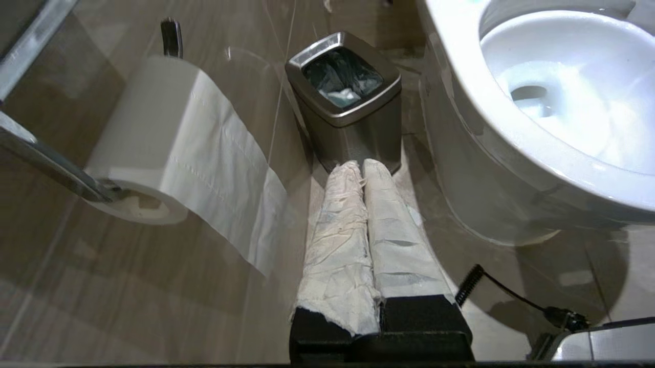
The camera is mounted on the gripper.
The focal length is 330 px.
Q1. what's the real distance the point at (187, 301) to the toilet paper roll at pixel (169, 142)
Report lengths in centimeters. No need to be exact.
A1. roughly 22 centimeters

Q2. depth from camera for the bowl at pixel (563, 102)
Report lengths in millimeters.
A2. Its depth is about 599 millimeters.

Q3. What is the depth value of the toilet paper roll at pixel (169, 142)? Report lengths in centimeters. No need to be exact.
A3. 21 centimeters.

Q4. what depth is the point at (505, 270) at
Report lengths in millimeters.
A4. 711 millimeters or so.

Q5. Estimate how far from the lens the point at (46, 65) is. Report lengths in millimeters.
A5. I'd estimate 216 millimeters.

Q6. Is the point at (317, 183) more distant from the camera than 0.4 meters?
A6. yep

